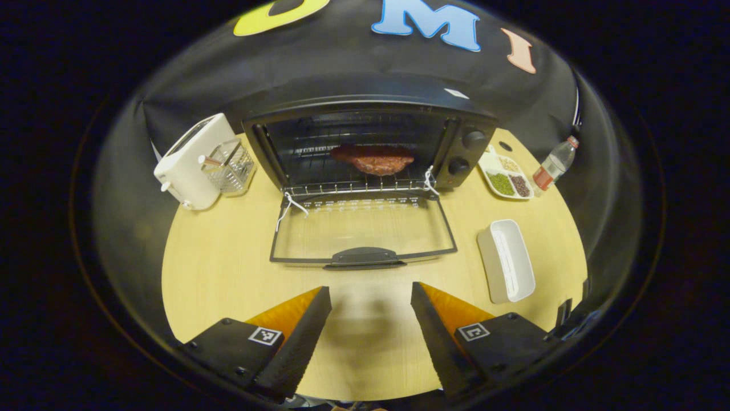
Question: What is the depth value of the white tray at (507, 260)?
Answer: About 24.9 cm.

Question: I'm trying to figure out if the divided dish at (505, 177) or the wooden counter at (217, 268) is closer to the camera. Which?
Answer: The wooden counter.

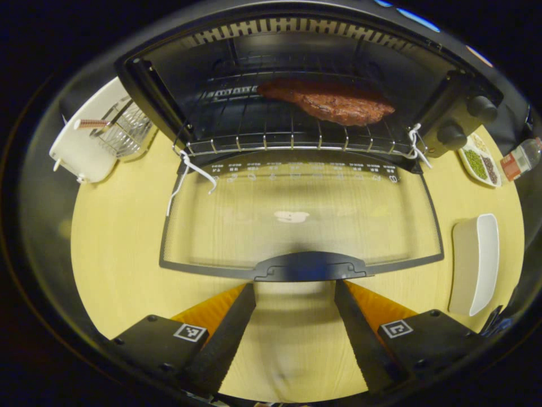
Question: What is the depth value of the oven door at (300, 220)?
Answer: About 17.7 cm.

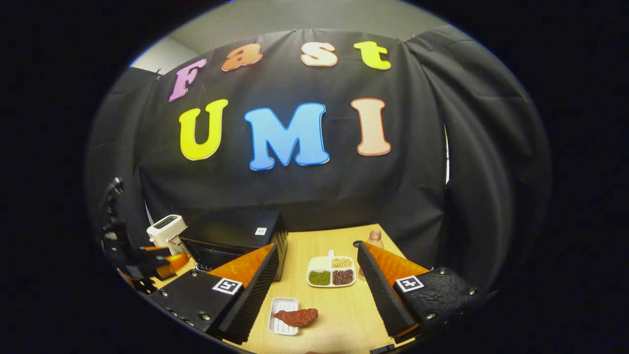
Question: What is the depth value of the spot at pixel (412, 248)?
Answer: About 68.7 cm.

